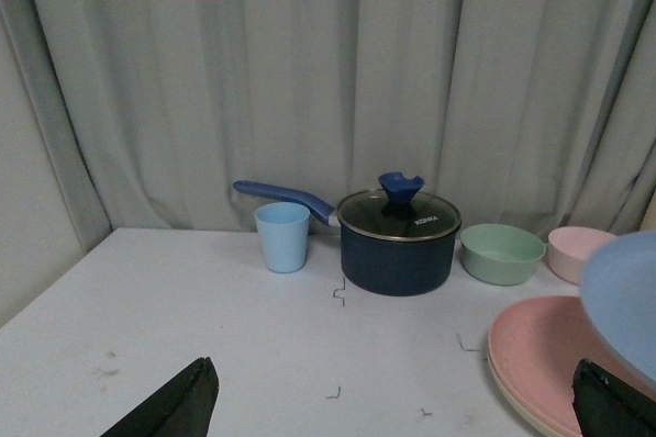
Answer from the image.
Q: Is the pink plate @ (538, 351) right of the gripper or left of it?
A: right
Q: How far ahead of the fingertips, along the approach axis, is the pink plate @ (538, 351), in cm? Roughly is fine. Leave out the unit.
A: 29
